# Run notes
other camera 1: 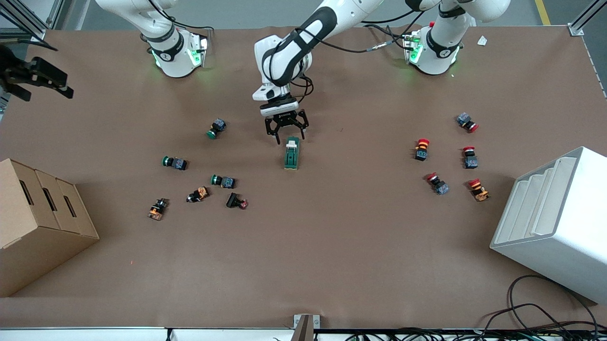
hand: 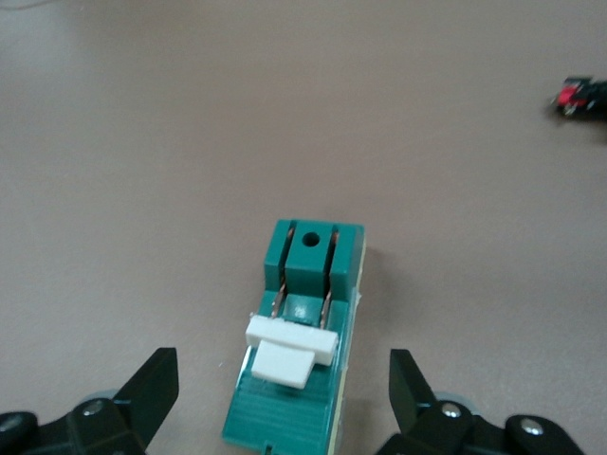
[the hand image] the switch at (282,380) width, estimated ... 1.4 cm
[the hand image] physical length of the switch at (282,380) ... 2.3 cm
